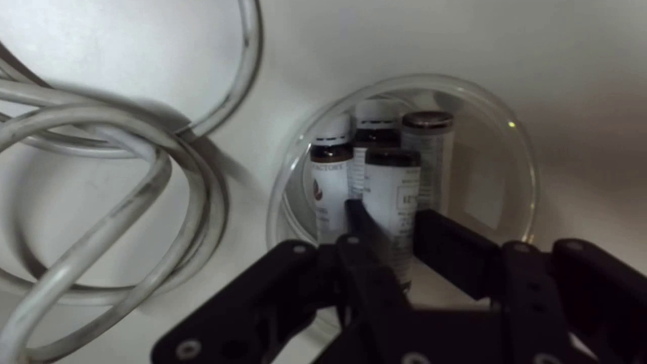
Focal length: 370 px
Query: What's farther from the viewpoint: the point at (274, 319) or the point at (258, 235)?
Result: point at (258, 235)
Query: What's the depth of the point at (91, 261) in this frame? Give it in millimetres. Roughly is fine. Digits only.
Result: 120
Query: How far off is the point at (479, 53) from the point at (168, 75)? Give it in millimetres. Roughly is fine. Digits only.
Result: 169
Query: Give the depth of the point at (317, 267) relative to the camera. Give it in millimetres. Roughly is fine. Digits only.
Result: 119
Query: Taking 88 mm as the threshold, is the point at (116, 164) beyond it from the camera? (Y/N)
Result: Y.
